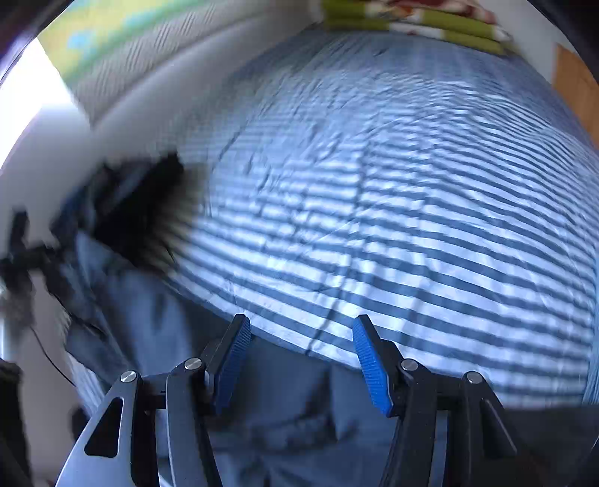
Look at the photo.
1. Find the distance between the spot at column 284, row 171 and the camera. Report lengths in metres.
0.263 meters
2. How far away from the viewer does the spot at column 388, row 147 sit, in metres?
0.239 meters
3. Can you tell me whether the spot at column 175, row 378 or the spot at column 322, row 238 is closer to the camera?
the spot at column 175, row 378
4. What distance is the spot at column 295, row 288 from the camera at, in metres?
0.200 meters
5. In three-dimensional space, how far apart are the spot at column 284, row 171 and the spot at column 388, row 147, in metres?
0.130 meters
